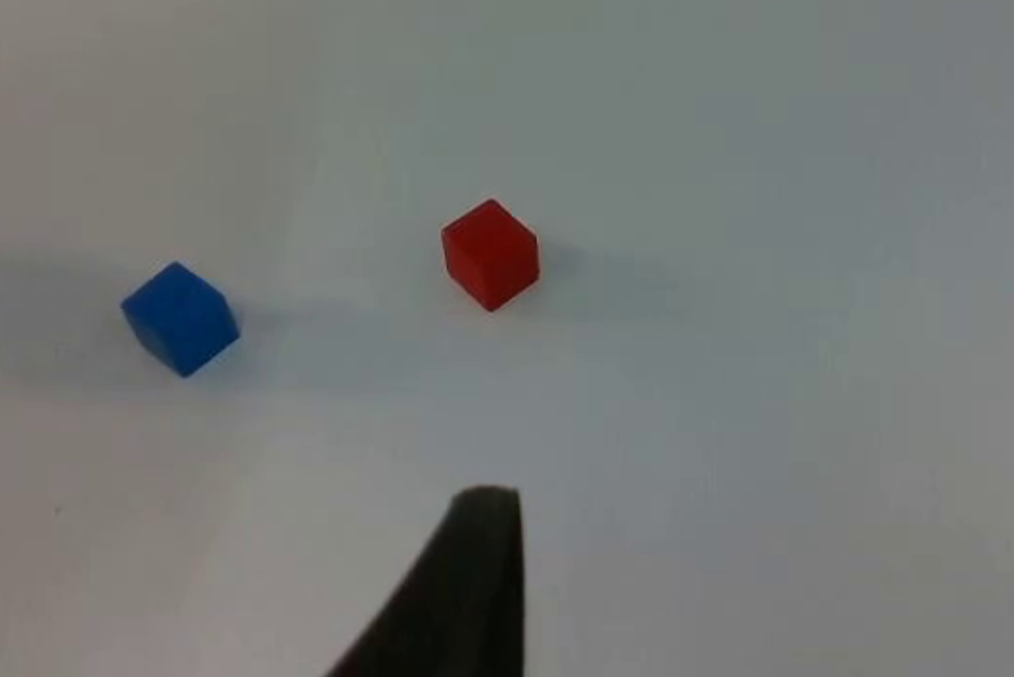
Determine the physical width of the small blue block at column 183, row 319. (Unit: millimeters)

40 millimeters

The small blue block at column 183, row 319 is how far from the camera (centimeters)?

46.8 centimeters

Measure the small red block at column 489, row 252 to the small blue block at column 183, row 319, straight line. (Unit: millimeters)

125 millimeters

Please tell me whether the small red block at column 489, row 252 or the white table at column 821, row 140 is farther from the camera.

the white table

